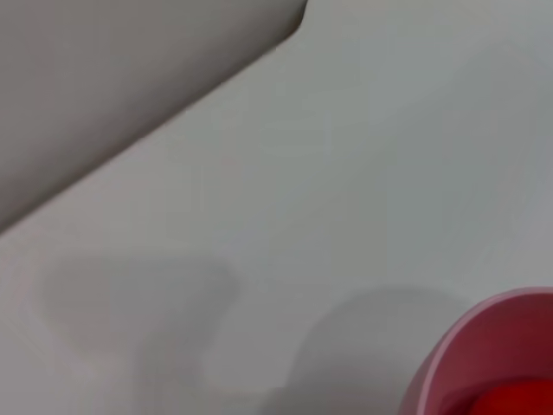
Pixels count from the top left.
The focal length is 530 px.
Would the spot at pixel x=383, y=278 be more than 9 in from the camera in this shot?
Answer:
yes
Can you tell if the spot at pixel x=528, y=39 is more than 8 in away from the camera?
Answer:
yes
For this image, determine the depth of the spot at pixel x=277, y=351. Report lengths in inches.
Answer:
Roughly 11.0 in from the viewpoint.
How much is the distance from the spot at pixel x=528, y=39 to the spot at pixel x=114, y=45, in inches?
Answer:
They're about 12.2 in apart.
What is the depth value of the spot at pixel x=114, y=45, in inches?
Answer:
Looks like 11.9 in.
